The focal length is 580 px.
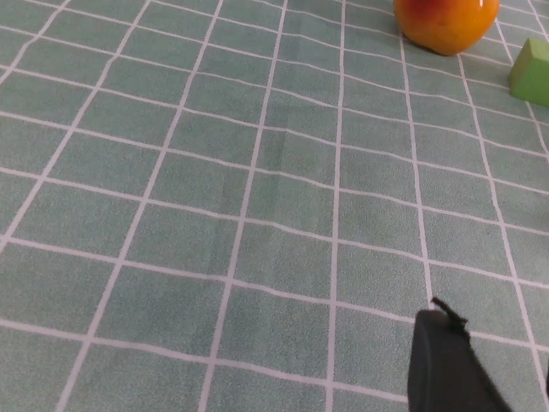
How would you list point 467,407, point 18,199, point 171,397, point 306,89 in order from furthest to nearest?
1. point 306,89
2. point 18,199
3. point 171,397
4. point 467,407

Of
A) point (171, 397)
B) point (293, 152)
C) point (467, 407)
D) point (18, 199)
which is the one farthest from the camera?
point (293, 152)

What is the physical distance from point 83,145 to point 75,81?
5.9 cm

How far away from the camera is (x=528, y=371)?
263 mm

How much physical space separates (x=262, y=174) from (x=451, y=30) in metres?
0.215

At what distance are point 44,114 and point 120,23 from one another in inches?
4.52

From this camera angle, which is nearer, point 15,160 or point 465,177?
point 15,160

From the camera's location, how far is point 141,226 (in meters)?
0.274

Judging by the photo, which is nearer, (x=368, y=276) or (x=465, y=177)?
(x=368, y=276)

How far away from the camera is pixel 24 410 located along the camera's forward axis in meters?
0.202

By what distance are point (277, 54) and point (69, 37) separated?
14.1 cm

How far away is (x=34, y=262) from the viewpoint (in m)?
0.247

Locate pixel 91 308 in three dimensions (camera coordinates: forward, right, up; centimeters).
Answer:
(23.6, -7.4, -4.2)

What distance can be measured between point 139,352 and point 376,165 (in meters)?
0.188

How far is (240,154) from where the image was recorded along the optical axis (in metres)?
0.329

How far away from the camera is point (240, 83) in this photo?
381 mm

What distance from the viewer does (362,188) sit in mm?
332

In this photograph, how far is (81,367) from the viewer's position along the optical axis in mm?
217

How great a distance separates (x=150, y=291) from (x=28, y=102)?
0.143 m

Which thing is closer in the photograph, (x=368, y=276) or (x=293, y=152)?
(x=368, y=276)

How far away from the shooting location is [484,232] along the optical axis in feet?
1.076

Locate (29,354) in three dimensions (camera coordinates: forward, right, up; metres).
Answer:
(0.217, -0.091, -0.055)

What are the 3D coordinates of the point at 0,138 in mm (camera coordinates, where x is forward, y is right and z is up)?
(296, -138, 34)
